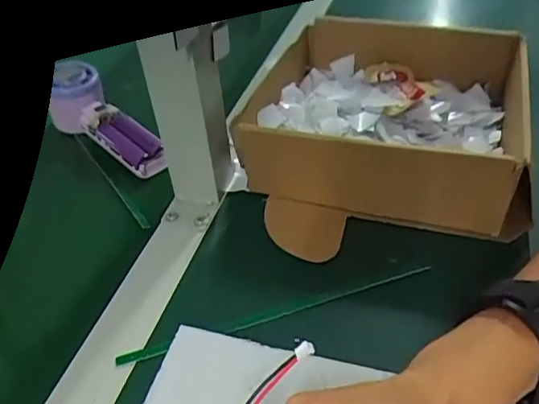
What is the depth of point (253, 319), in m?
0.340
